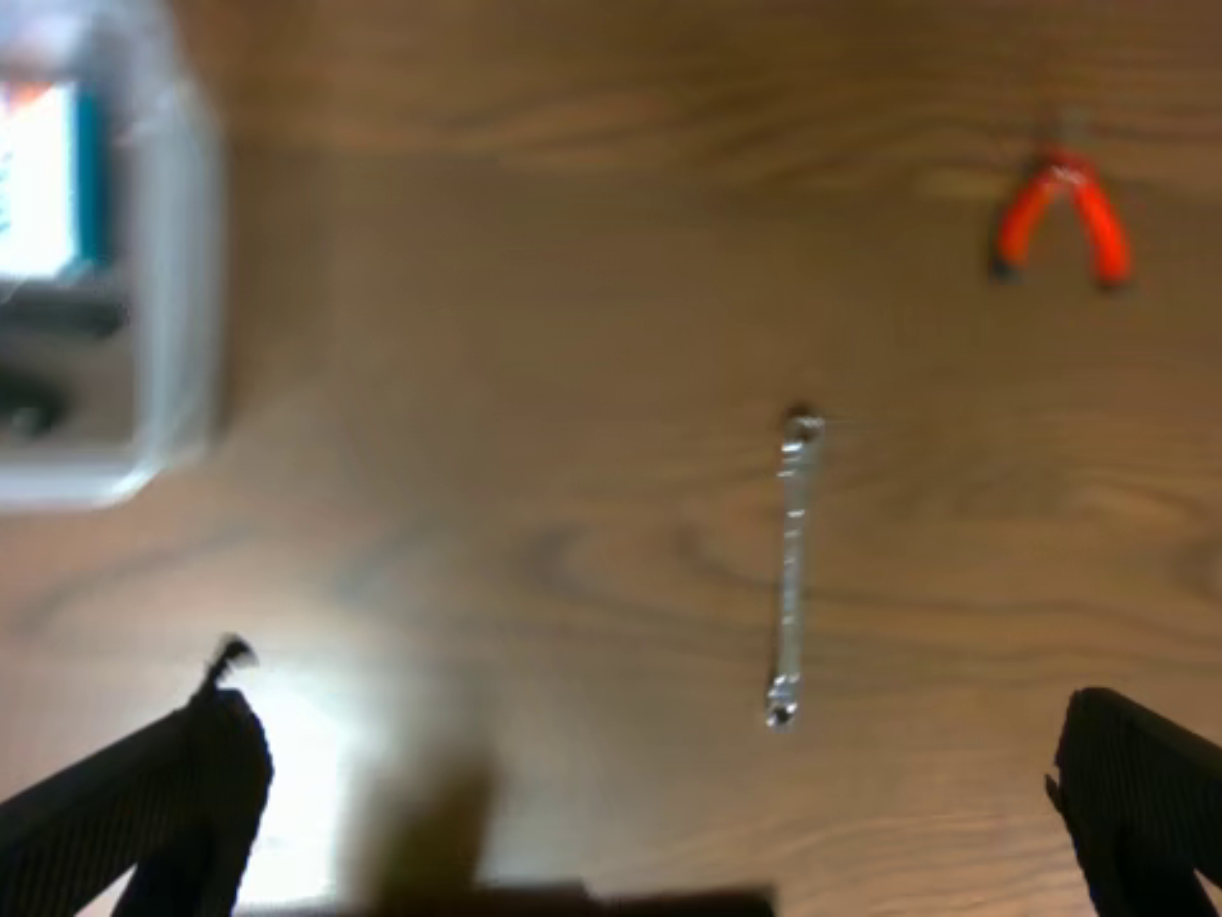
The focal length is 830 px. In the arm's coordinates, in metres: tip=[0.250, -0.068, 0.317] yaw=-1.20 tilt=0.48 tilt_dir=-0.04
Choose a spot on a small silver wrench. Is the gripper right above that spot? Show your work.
Small silver wrench: at (800, 444)
Where the gripper would land: (525, 531)
Offset right in the picture ≈ 0.144 m
Offset up in the picture ≈ 0.046 m
Picture right, in the arm's axes = (cos(yaw), sin(yaw)) = (cos(-1.20), sin(-1.20)) = (0.362, -0.932)
Picture up, in the arm's axes = (-sin(yaw), cos(yaw)) = (0.932, 0.362)
Move = offset right × picture right + offset up × picture up = 0.144 × (0.362, -0.932) + 0.046 × (0.932, 0.362) = (0.095, -0.118) m
Target = tip + move = (0.250, -0.068) + (0.095, -0.118) = (0.345, -0.186) m
Distance to move = √(0.095² + (-0.118)²) = 0.151 m
Lined up (within 0.02 m)? 0.151 ≥ 0.02, so no
